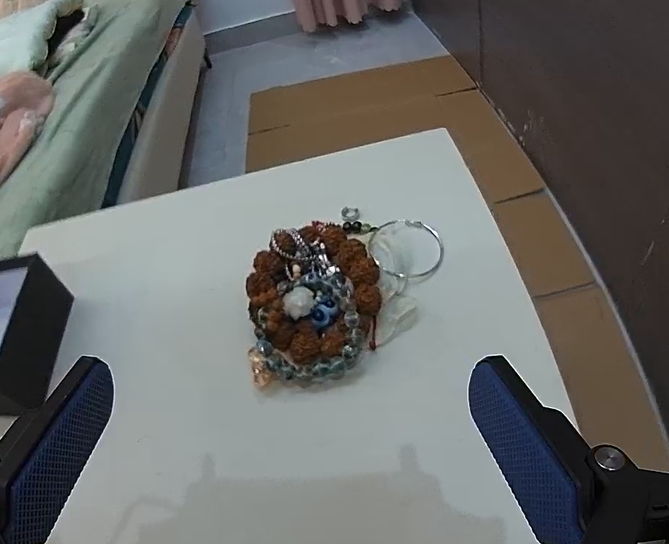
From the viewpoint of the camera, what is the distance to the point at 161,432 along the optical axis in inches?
9.96

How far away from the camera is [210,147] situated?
3.982 ft

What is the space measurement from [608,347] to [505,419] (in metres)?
0.716

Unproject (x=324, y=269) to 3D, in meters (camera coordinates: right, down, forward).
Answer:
(-0.006, -0.001, 0.286)

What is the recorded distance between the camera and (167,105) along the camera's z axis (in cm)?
96.4

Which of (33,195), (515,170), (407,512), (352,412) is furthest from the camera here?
(515,170)

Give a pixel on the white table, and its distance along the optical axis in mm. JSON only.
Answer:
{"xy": [296, 450], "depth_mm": 237}

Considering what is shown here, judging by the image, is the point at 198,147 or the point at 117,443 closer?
the point at 117,443

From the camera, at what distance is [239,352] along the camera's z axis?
0.283m

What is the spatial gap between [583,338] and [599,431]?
165 millimetres

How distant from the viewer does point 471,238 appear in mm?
301

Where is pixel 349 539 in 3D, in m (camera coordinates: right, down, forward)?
(0.011, 0.135, 0.202)

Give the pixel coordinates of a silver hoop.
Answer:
(404, 249)

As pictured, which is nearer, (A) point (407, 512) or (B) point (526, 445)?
(B) point (526, 445)

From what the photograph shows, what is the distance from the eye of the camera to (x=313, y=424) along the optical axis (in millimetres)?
245

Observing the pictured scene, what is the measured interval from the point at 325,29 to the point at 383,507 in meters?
1.747

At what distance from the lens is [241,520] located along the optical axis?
0.215 meters

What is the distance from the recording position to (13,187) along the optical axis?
0.484 metres

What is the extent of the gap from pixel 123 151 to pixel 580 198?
854mm
